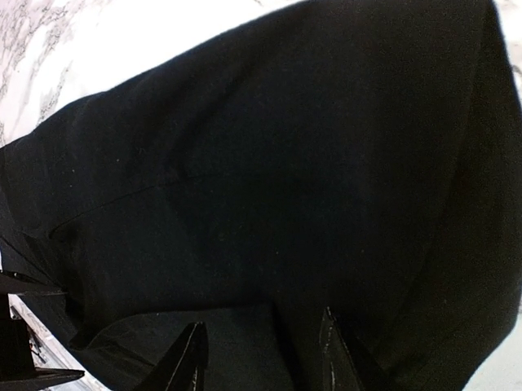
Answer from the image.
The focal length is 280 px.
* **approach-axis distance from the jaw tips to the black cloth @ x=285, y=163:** 0.030 m
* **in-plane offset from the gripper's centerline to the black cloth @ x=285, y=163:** Right 0.010 m, up 0.055 m
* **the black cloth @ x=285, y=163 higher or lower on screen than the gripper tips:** Higher
